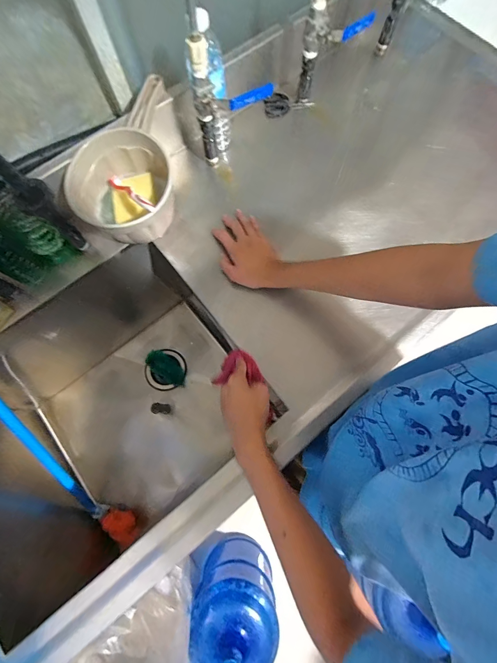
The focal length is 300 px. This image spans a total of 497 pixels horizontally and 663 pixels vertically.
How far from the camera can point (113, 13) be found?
1.527ft

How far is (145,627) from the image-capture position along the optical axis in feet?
1.954

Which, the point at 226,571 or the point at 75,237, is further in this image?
the point at 226,571

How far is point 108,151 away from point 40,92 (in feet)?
0.496

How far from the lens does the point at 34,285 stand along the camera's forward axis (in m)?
0.549

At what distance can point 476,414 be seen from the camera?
0.794 feet

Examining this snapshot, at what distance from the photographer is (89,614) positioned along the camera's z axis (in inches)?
16.30

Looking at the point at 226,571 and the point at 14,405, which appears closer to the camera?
the point at 14,405

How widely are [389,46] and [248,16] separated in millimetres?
330

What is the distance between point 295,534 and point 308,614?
0.070 m

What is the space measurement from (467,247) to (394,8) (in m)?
0.671

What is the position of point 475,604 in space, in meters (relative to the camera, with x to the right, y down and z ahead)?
(0.134, 0.162, 0.175)

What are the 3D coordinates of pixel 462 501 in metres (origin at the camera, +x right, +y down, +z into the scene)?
(0.148, 0.118, 0.206)

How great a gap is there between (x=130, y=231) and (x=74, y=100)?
290 millimetres

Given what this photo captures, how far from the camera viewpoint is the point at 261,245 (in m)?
0.529

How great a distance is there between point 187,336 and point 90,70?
602mm

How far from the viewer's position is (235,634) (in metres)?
0.767

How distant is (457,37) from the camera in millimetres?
701

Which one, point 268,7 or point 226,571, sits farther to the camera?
point 226,571

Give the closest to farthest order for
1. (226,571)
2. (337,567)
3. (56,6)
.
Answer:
(337,567) < (56,6) < (226,571)

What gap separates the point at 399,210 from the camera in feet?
1.916

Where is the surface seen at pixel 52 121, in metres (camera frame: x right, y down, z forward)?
(-0.367, -0.393, 0.554)

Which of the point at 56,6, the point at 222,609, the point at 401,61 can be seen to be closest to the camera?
the point at 56,6
